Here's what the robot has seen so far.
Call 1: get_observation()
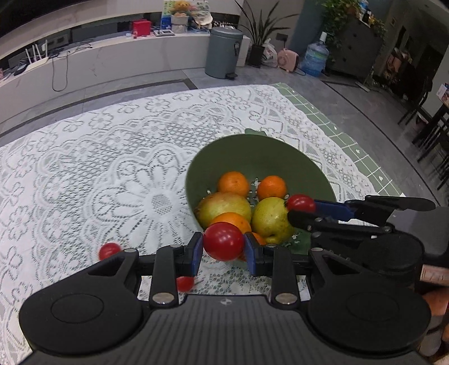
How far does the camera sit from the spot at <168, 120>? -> 42.7 centimeters
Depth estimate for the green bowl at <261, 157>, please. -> 32.6 centimeters
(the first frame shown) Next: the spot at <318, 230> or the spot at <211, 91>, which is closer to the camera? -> the spot at <318, 230>
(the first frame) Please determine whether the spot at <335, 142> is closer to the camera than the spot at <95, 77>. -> yes
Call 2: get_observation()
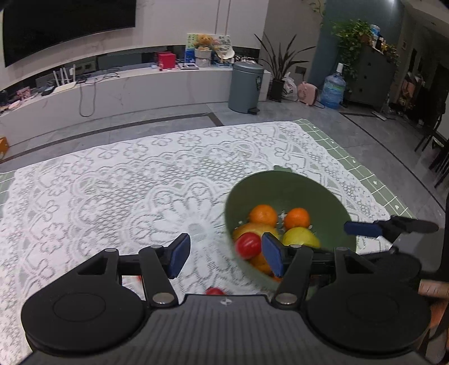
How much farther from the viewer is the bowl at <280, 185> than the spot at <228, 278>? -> 6.8 centimeters
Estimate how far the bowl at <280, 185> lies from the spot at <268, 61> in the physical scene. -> 197.3 centimeters
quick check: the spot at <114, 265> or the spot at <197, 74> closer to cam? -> the spot at <114, 265>
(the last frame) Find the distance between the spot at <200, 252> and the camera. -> 30.9 centimeters
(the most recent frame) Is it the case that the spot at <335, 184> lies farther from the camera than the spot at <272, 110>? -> no
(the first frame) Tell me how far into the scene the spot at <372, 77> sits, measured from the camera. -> 266.4 centimeters
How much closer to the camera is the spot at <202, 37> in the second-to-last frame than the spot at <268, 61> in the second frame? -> 44.5 centimeters
